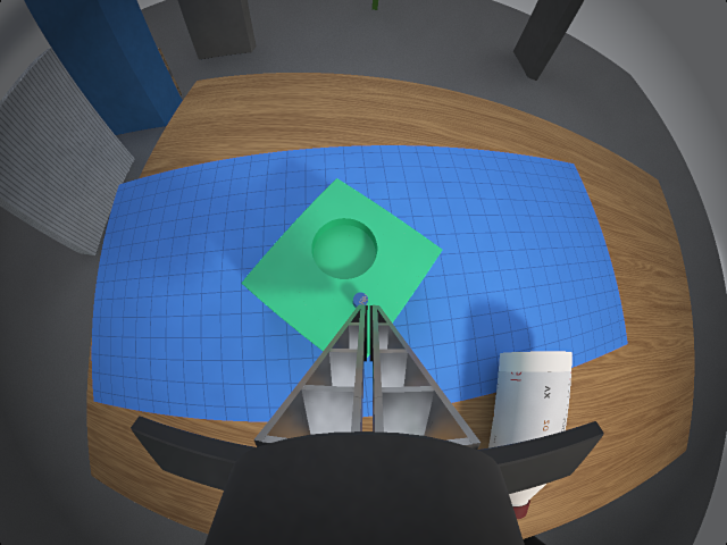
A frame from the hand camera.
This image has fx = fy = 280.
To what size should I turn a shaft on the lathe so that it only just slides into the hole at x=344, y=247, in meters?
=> 0.04 m
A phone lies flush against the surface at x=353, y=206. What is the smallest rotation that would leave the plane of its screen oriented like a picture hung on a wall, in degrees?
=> 90 degrees
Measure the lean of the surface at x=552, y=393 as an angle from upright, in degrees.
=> 81 degrees
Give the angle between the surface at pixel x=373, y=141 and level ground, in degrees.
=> 1 degree
